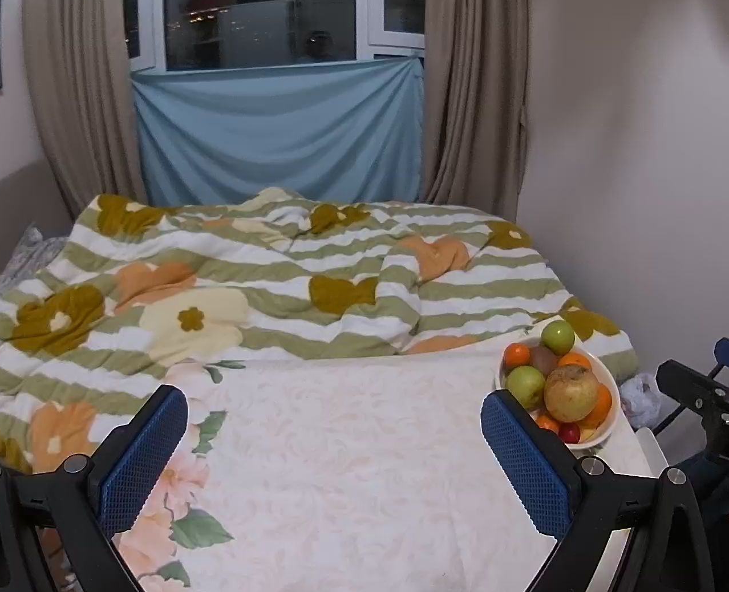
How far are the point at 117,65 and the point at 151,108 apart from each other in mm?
314

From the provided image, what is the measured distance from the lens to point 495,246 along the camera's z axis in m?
1.149

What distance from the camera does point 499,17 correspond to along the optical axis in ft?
3.369

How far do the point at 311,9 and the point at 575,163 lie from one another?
4.039 ft

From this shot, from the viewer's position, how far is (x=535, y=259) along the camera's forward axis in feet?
3.488

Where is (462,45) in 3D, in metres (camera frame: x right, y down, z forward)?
(0.406, -0.972, 1.085)

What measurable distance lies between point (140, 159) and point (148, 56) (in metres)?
0.500

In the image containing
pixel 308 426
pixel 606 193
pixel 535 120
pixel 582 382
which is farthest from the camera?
pixel 535 120

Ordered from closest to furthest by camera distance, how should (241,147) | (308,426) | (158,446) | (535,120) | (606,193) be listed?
1. (158,446)
2. (308,426)
3. (606,193)
4. (535,120)
5. (241,147)

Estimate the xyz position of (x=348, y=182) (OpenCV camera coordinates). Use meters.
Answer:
(-0.069, -0.534, 1.593)

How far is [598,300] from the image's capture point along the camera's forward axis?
98.8cm

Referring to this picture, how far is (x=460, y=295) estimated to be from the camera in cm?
95.0

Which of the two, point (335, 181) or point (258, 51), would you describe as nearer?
point (258, 51)

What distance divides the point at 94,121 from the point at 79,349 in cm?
98.3

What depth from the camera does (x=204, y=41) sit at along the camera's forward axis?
1122 millimetres

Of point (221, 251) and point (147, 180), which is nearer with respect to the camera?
point (221, 251)

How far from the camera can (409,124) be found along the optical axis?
1465mm

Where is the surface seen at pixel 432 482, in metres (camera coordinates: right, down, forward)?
(0.078, 0.205, 0.344)

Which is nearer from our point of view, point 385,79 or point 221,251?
point 221,251

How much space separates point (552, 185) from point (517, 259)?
1.316ft

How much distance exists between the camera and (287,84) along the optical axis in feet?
4.181

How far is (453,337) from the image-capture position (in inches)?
29.66

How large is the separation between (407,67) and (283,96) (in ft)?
1.843
